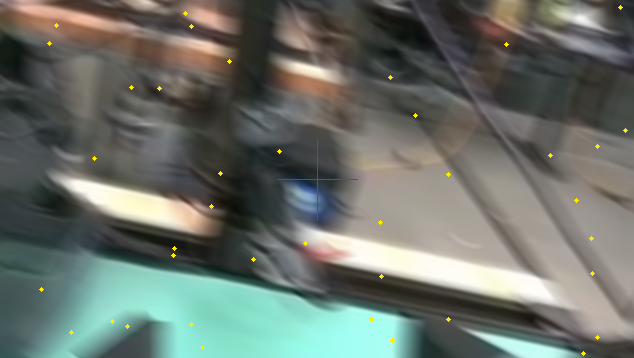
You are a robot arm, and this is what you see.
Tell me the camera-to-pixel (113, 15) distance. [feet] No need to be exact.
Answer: 5 ft
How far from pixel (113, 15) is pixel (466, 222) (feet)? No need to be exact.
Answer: 6 ft
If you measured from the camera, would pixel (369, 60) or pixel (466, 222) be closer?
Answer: pixel (466, 222)
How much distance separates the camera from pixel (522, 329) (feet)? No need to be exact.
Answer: 2 ft
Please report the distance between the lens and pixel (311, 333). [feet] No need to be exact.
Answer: 2 ft
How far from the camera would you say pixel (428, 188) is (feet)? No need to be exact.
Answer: 11 ft
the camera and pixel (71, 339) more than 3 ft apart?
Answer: no
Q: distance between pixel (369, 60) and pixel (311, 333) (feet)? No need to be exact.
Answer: 13 ft
